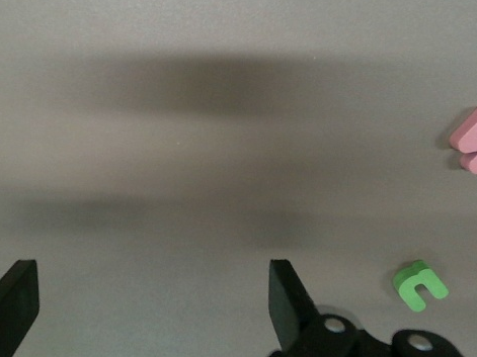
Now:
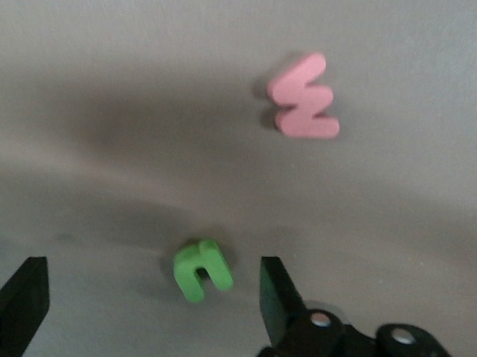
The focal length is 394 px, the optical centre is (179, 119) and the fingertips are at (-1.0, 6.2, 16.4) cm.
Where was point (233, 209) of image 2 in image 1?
[436, 235]
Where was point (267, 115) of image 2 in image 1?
[453, 159]
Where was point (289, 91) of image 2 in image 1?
[472, 141]
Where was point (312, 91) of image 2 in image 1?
out of view
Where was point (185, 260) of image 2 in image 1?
[405, 279]
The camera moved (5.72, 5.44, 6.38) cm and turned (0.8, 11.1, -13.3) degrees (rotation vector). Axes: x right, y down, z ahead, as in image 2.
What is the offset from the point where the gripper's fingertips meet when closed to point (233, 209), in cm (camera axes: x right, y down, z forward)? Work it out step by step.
Match in image 1: (436, 235)
Lens distortion: small
With the camera's turn undone = (436, 235) rotated by (-0.8, -11.1, 13.3) degrees = (310, 273)
Shift in x = 310 - 233 = 77 px
Pixels from centre = 310 - 179 = 131 px
Depth = (focal length × move right - pixels from centre × move ahead) / shift = (394 × 5.72 - 131 × 6.38) / 77 = (2253.68 - 835.78) / 77 = 1417.9 / 77 = 18.4 cm
Right of the camera = (x - centre x) × depth / focal length = (233 - 179) × 18.4 / 394 = 2.5 cm
Down from the camera = (y - centre y) × depth / focal length = (209 - 119) × 18.4 / 394 = 4.2 cm
From the fingertips = (right, down, depth) - fingertips = (2.5, 4.2, 18.4) - (-1.0, 6.2, 16.4) = (3.5, -2.0, 2.0) cm
Between the fingers? no
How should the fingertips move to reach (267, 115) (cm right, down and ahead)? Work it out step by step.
Match in image 1: (453, 159)
Lens distortion: small
With the camera's turn undone = (453, 159) rotated by (-0.8, -11.1, 13.3) degrees = (338, 208)
Shift in y = 208 - 115 = 93 px
Pixels from centre = 208 - 119 = 89 px
Depth = (focal length × move down - pixels from centre × move ahead) / shift = (394 × 5.44 - 89 × 6.38) / 93 = (2143.36 - 567.82) / 93 = 1575.54 / 93 = 16.9 cm
Right of the camera = (x - centre x) × depth / focal length = (267 - 179) × 16.9 / 394 = 3.8 cm
Down from the camera = (y - centre y) × depth / focal length = (115 - 119) × 16.9 / 394 = -0.2 cm
From the fingertips = (right, down, depth) - fingertips = (3.8, -0.2, 16.9) - (-1.0, 6.2, 16.4) = (4.8, -6.4, 0.5) cm
Between the fingers? no
